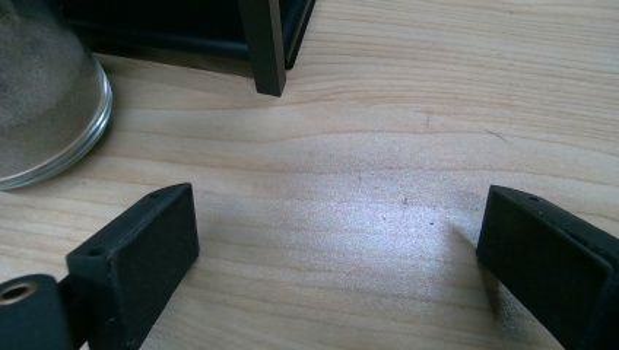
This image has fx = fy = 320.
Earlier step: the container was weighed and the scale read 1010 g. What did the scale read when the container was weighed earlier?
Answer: 1010 g
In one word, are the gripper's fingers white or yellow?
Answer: Black
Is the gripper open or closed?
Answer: The gripper is open, with a wide gap between its fingers.
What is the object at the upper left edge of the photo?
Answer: It is a clear, round container with something greyish-brown inside.
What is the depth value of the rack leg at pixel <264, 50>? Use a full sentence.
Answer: Along the camera's viewing axis, the rack leg at pixel <264, 50> is 91 millimetres out.
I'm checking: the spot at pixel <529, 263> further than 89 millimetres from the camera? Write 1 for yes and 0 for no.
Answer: 0
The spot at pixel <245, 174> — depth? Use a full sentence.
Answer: Relative to the camera, the spot at pixel <245, 174> sits at a depth of 95 millimetres.
